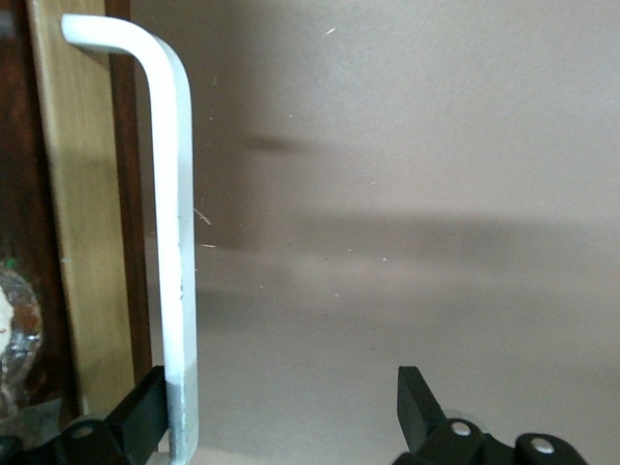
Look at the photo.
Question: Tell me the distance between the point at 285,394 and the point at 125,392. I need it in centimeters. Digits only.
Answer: 16.6

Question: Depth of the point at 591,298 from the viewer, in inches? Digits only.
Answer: 10.0

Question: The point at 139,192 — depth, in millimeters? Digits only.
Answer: 162

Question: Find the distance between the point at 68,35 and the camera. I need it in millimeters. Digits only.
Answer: 118

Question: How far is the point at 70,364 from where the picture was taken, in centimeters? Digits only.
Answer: 13.9

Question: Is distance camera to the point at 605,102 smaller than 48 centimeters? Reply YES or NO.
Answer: YES

